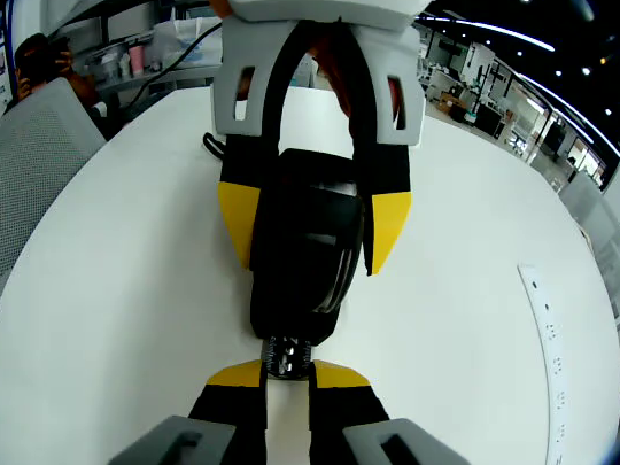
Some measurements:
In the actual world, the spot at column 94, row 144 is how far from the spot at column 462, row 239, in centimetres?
51.1 centimetres.
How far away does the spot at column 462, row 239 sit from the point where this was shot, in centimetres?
21.6 centimetres.
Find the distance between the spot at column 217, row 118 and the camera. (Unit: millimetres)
95 millimetres.
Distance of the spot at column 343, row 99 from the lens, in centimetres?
11.5 centimetres.
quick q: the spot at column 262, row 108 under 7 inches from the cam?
Yes.
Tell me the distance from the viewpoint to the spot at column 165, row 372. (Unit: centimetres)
10.3 centimetres.
